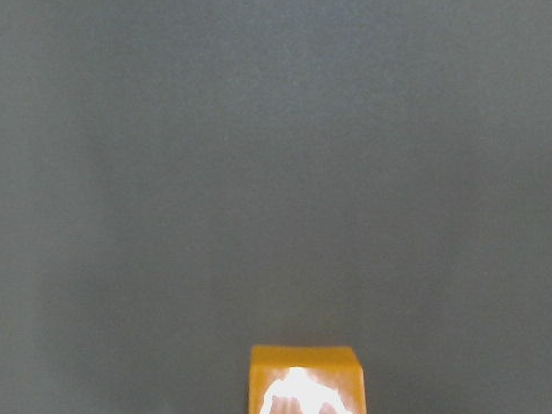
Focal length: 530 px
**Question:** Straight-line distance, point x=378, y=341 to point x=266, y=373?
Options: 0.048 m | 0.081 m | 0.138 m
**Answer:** 0.048 m

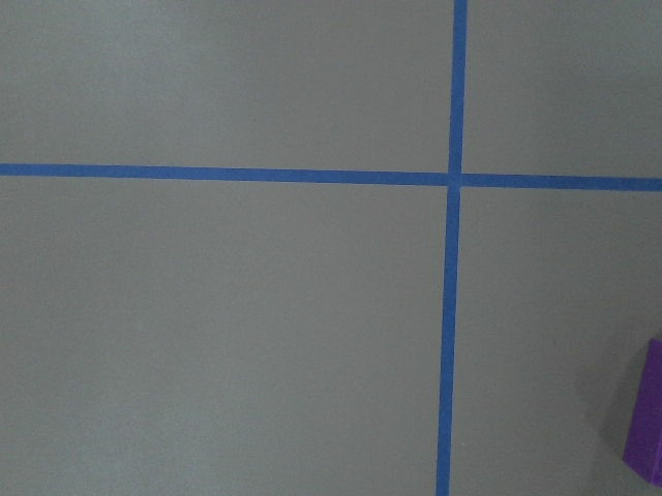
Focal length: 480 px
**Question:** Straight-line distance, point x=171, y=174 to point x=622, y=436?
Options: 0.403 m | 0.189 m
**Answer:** 0.403 m

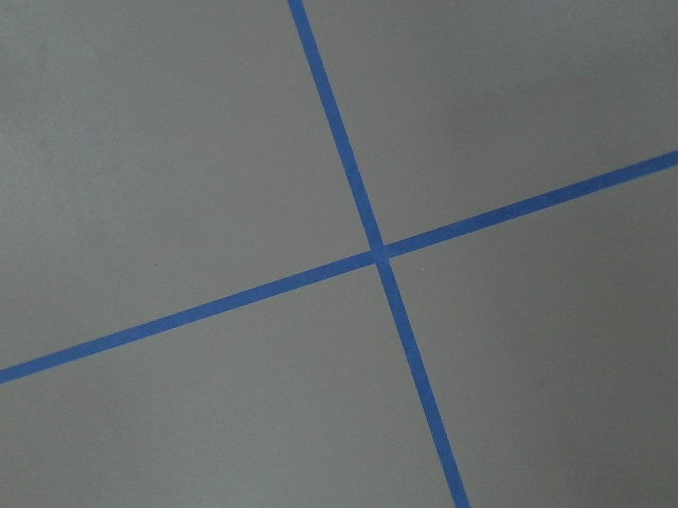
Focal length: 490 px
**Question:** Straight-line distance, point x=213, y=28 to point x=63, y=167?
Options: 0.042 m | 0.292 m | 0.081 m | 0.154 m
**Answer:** 0.154 m

